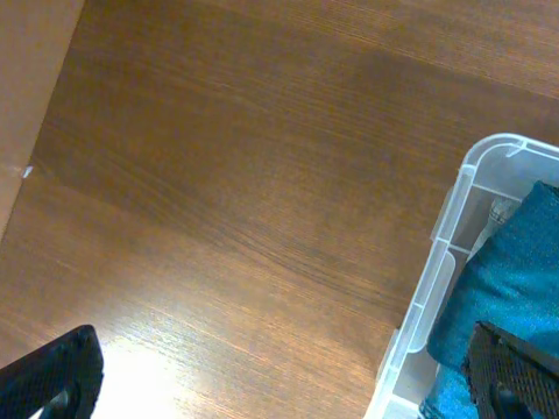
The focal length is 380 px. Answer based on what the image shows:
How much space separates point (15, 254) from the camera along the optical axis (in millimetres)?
517

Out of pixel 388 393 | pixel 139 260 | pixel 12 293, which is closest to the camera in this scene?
pixel 388 393

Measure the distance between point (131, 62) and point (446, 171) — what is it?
16.10 inches

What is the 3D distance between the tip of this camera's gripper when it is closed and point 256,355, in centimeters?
36.6

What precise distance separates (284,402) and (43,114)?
483 millimetres

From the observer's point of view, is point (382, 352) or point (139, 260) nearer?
point (382, 352)

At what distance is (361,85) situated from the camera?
0.421 metres

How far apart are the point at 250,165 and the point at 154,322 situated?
226 mm

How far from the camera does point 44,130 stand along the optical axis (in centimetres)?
51.5

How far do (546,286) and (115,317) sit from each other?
46.3 cm

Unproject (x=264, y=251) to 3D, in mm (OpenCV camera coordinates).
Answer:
(-17, 49, 437)

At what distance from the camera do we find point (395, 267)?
1.324ft

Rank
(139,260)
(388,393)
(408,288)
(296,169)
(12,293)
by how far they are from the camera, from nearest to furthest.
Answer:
(388,393) < (408,288) < (296,169) < (139,260) < (12,293)

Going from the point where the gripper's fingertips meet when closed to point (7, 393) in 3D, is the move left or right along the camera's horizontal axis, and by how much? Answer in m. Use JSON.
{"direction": "left", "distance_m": 0.048}

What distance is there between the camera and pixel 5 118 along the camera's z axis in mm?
468

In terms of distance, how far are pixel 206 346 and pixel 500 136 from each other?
373 mm

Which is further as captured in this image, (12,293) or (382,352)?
(12,293)

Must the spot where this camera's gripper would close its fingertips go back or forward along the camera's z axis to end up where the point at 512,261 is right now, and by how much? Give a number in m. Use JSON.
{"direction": "forward", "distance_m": 0.208}

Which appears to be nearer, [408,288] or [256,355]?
[408,288]

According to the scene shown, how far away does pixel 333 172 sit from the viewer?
0.423 meters

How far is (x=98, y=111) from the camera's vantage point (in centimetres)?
49.7

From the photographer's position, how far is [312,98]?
0.433 metres

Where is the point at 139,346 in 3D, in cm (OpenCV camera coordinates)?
(-17.3, 16.9, 46.9)

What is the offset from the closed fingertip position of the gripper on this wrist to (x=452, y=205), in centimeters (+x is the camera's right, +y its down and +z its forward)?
(12.3, -3.7, 17.4)

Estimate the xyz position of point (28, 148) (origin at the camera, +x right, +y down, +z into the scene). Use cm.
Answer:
(-33.7, -8.2, 51.2)

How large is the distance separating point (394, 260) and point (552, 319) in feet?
0.488

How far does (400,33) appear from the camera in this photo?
0.414 metres
